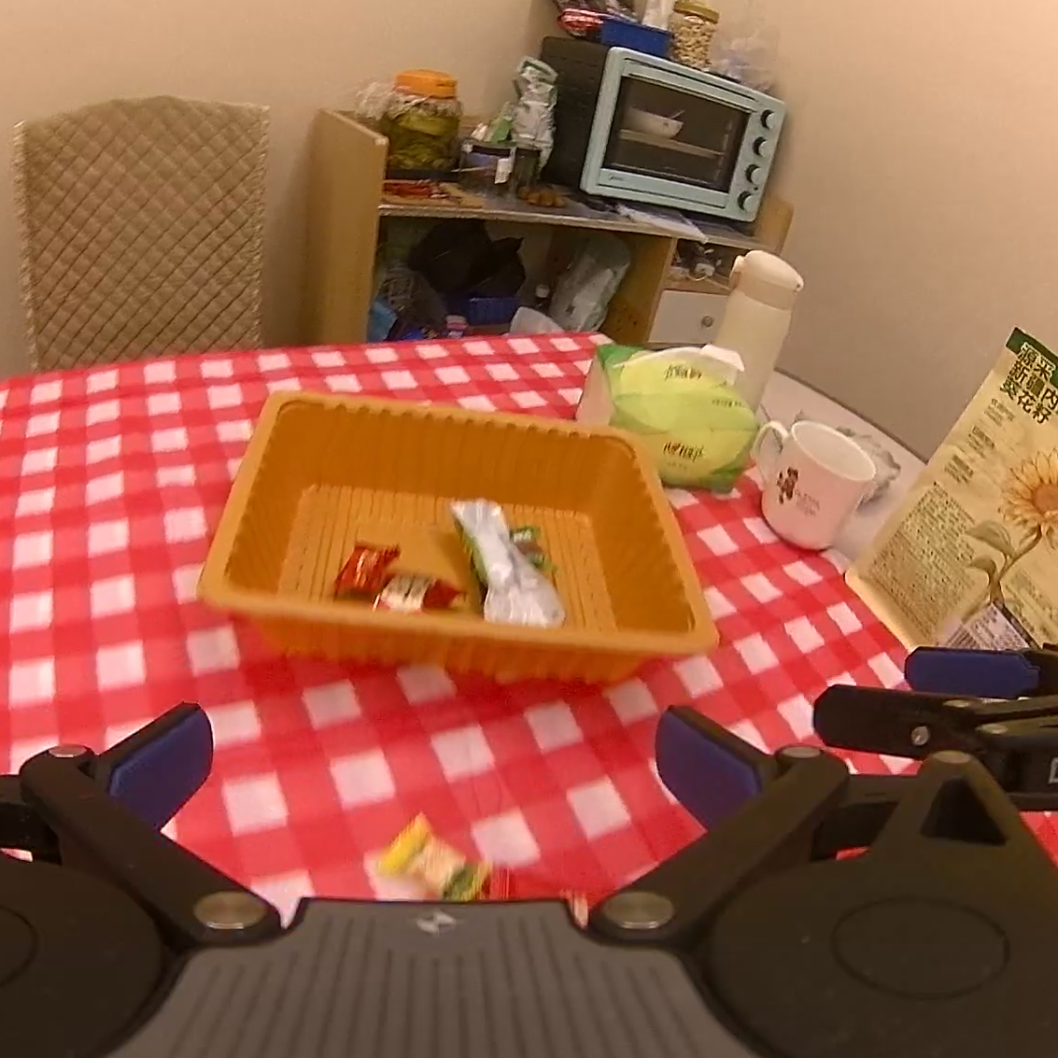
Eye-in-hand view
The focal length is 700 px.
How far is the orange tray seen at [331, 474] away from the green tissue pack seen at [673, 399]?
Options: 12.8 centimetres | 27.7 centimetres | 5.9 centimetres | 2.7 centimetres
27.7 centimetres

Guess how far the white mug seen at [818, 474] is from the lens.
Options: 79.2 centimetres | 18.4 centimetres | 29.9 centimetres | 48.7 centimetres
48.7 centimetres

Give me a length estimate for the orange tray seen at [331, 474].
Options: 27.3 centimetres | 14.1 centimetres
27.3 centimetres

